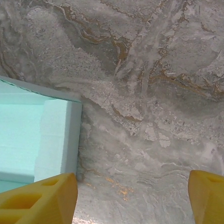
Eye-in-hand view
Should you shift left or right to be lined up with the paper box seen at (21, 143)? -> For the paper box seen at (21, 143), it's left.
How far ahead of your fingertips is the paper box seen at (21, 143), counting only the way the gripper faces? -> 132 mm from the fingertips.
